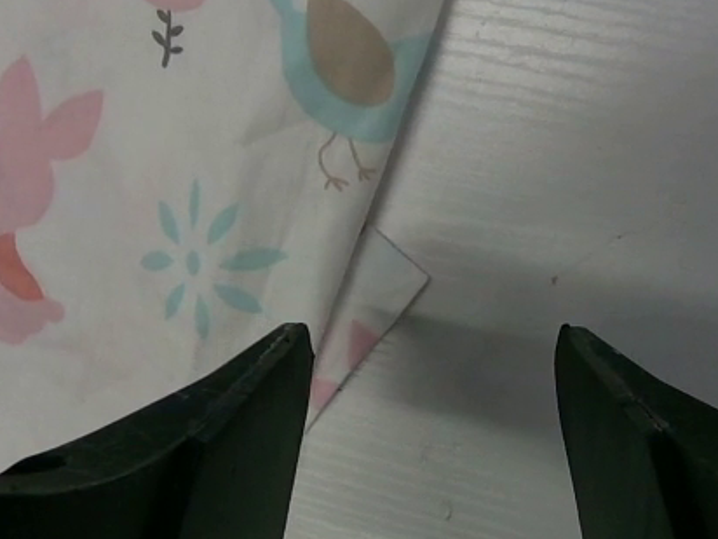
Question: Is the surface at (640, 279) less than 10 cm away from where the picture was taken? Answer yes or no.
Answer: No.

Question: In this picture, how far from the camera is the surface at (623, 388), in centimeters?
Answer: 9.9 cm.

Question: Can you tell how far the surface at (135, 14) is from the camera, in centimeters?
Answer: 17.0 cm.

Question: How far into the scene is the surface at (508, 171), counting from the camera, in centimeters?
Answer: 14.9 cm.

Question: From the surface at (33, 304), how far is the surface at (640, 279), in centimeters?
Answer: 16.3 cm.

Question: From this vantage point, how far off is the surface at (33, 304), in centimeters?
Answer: 20.2 cm.

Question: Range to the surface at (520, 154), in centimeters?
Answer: 14.8 cm.

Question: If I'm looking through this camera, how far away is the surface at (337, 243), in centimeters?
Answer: 16.7 cm.

